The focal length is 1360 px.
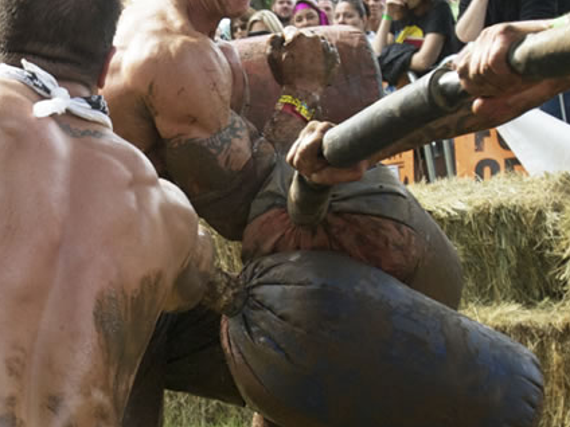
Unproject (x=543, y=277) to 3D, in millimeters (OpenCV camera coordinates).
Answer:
(1232, 307, 6700)

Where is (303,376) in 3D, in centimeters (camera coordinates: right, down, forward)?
(4, 37, 307)

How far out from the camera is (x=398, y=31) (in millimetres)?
8427

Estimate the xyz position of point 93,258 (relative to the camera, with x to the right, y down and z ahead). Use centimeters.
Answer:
(-33, 8, 235)

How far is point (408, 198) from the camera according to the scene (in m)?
3.60

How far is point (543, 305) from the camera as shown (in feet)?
21.5

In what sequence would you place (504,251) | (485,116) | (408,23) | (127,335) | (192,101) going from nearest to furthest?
(127,335)
(485,116)
(192,101)
(504,251)
(408,23)

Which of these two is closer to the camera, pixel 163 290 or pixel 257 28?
pixel 163 290

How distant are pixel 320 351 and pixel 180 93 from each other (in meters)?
0.78

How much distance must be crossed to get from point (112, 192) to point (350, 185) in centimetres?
114

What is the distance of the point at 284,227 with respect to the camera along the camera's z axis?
3.40 m

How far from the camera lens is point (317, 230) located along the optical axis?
3.36 meters

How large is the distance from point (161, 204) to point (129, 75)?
98 centimetres

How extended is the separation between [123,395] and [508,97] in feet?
3.26

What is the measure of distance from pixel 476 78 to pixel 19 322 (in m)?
1.05

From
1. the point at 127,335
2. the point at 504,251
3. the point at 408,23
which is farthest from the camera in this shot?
the point at 408,23

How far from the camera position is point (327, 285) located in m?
3.12

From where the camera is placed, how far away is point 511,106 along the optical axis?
2.82 meters

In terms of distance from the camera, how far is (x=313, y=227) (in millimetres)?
3352

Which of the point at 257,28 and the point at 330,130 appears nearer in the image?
the point at 330,130

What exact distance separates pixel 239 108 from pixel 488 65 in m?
1.20

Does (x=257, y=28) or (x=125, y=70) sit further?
(x=257, y=28)

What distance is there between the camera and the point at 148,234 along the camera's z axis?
2.46m
